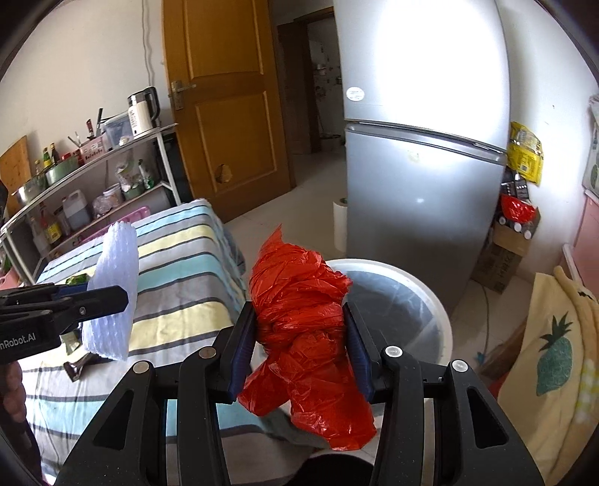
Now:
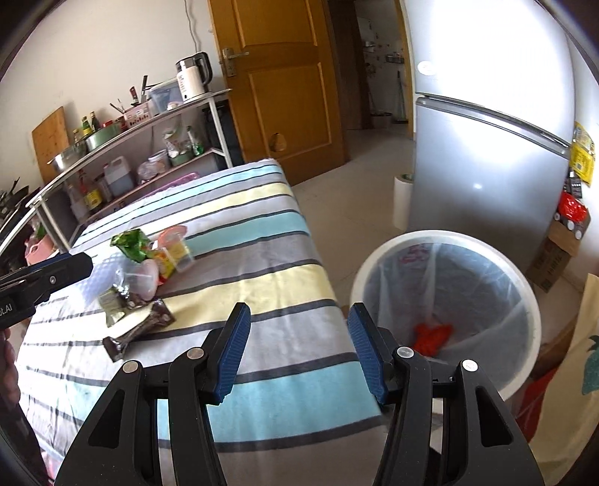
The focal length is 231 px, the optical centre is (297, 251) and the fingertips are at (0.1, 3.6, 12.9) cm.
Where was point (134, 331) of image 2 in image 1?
[86, 356]
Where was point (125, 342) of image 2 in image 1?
[80, 365]
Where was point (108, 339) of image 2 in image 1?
[67, 364]
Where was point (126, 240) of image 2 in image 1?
[76, 283]
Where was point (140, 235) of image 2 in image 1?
[87, 278]
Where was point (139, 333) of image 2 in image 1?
[89, 358]
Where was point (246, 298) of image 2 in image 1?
[161, 331]
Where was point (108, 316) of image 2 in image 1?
[67, 345]
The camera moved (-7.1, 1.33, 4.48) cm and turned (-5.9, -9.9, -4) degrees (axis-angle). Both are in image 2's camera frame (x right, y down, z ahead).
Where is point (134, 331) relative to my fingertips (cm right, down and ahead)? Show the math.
Same point in image 1: (86, 356)
Lens distortion: too large to triangulate
Depth by eye: about 16.8 cm
Right of the camera: about -15.4 cm
Down from the camera: about 7.6 cm
From the fingertips = (right, down, depth) - fingertips = (-15.4, 7.6, 16.8) - (0.1, 3.6, 12.9) = (-15.5, 4.0, 3.9) cm
Would the fingertips close on that exact spot? no
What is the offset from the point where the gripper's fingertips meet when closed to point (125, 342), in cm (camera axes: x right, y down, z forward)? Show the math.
Same point in image 1: (80, 365)
Lens distortion: too large to triangulate
Depth by eye: about 16.0 cm
Right of the camera: about -16.2 cm
Down from the camera: about 8.6 cm
From the fingertips = (right, down, depth) - fingertips = (-16.2, 8.6, 16.0) - (0.1, 3.6, 12.9) = (-16.3, 5.0, 3.1) cm
Would the fingertips close on that exact spot? no
